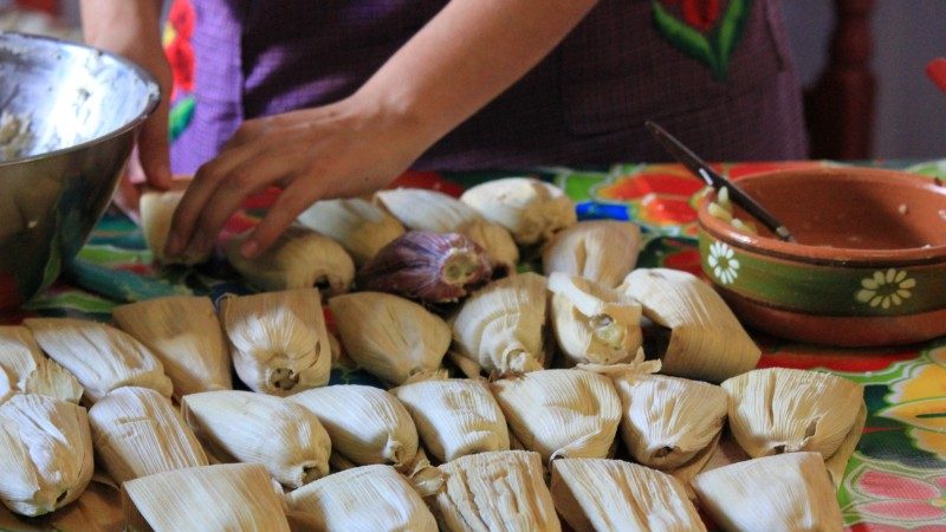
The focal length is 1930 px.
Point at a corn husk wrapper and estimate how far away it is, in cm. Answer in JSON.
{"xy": [260, 433], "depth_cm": 118.4}
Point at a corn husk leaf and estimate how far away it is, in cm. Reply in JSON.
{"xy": [99, 356], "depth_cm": 127.3}
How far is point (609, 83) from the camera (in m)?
1.702
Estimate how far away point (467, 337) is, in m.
1.326
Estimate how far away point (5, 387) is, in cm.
122.8
